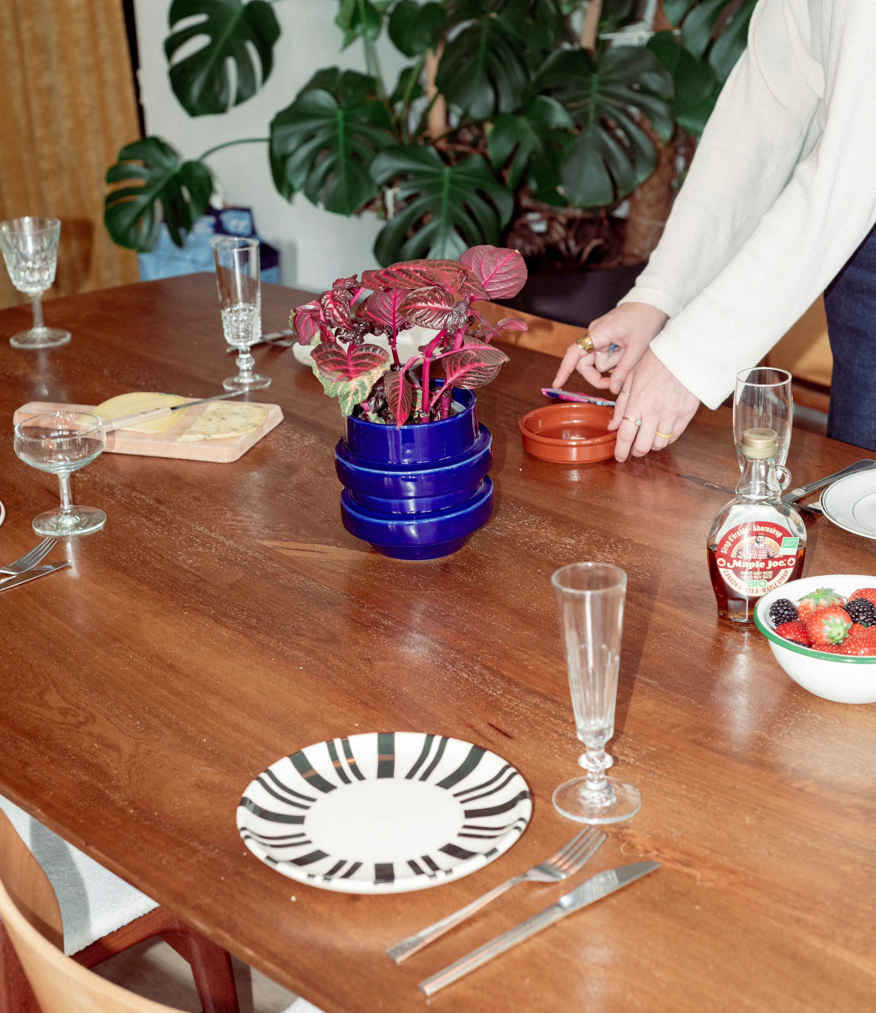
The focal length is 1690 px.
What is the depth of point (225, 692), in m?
1.391
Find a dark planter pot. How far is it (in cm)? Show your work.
Position in the image: (417, 482)
Edge pixels: (340, 510), (492, 456)
Apparent size = sqrt((492 - 340)^2 + (510 - 456)^2) = 161 px
Physical size ≈ 15.1 cm
Distance from the camera = focal length * physical size / apparent size = 1690 * 15.1 / 161 = 158.5 cm
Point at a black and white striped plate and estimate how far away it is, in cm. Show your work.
Position in the image: (385, 812)
Edge pixels: (237, 821), (531, 802)
Apparent size = sqrt((531 - 237)^2 + (821 - 802)^2) = 295 px
Physical size ≈ 21.5 cm
Distance from the camera = focal length * physical size / apparent size = 1690 * 21.5 / 295 = 123.2 cm
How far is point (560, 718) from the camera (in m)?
1.346
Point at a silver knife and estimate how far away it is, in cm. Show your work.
Position in the image: (541, 921)
Edge pixels: (421, 990), (658, 862)
Apparent size = sqrt((658 - 421)^2 + (990 - 862)^2) = 269 px
Physical size ≈ 18.1 cm
Distance from the camera = focal length * physical size / apparent size = 1690 * 18.1 / 269 = 113.7 cm
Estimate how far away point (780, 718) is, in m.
1.338
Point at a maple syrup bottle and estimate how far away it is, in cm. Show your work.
Position in the image: (755, 535)
Edge pixels: (742, 622), (769, 430)
Apparent size = sqrt((769 - 742)^2 + (622 - 430)^2) = 194 px
Physical size ≈ 16.6 cm
Distance from the camera = focal length * physical size / apparent size = 1690 * 16.6 / 194 = 144.6 cm
